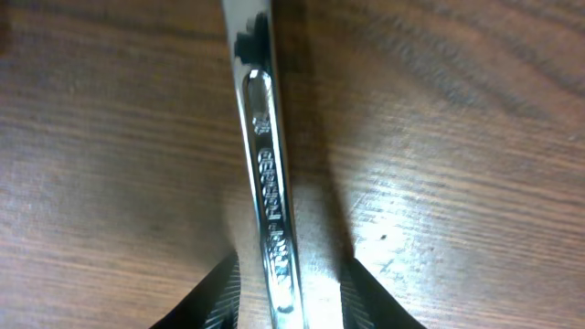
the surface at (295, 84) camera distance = 7.4 centimetres.
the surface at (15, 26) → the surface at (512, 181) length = 13.5 centimetres.
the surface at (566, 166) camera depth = 8.4 centimetres.
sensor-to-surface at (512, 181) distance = 8.6 centimetres.
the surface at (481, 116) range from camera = 7.8 centimetres.
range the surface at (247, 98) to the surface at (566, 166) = 9.2 centimetres.
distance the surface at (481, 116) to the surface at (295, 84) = 5.0 centimetres.
